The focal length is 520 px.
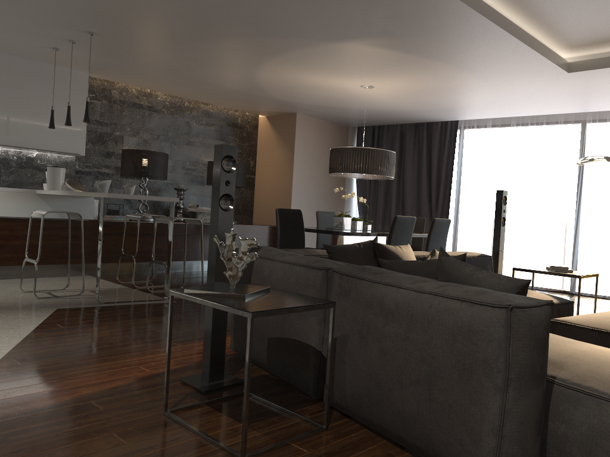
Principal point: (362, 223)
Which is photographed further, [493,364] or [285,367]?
[285,367]

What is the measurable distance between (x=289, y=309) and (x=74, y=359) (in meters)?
1.76

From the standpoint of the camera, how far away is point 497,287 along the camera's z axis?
2175 mm

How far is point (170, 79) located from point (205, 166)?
6.12 feet

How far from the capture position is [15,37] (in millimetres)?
5220

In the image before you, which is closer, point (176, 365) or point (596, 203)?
point (176, 365)

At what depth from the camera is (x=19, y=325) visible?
148 inches

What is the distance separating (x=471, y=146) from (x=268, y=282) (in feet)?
19.9

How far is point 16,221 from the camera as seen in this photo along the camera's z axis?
5723 mm

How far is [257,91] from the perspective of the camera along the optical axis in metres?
6.99

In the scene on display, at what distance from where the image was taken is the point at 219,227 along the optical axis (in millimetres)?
2740

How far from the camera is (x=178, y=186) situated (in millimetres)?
7884

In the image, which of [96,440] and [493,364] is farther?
[96,440]

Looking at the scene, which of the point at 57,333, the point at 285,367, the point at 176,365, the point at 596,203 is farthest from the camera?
the point at 596,203

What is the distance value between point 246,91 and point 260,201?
2.29m

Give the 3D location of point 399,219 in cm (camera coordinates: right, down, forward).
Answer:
(38, -4, 537)

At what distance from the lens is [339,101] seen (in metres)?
7.26

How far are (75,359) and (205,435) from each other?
55.4 inches

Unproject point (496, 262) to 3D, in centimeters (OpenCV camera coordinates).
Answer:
(128, 38, 501)

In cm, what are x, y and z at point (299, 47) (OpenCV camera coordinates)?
(-60, -167, 497)

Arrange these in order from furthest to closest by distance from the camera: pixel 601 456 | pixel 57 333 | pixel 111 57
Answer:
pixel 111 57 > pixel 57 333 > pixel 601 456

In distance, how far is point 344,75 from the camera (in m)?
5.88

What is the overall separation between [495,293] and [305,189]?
683 centimetres
